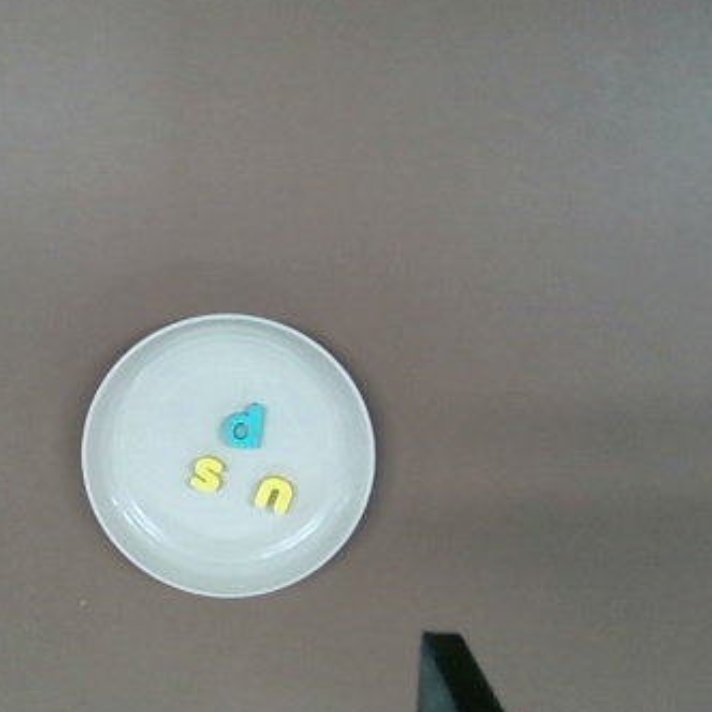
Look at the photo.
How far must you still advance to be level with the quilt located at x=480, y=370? No quilt in view
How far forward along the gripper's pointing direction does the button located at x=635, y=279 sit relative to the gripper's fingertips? No button in view
